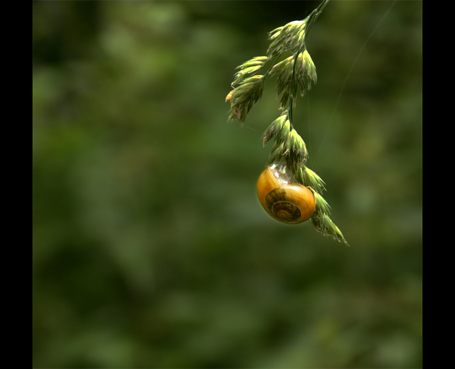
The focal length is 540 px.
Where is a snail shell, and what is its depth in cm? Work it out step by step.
Location: (284, 196)
Edges: (261, 174), (308, 219)
Size in pixels = sqrt((308 - 261)^2 + (219 - 174)^2) = 65 px
True size ≈ 1.9 cm
Distance from the camera = focal length * true size / size in pixels = 540 * 1.9 / 65 = 15.8 cm
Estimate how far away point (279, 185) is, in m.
0.156
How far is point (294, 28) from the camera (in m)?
0.142
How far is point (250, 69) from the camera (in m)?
0.151
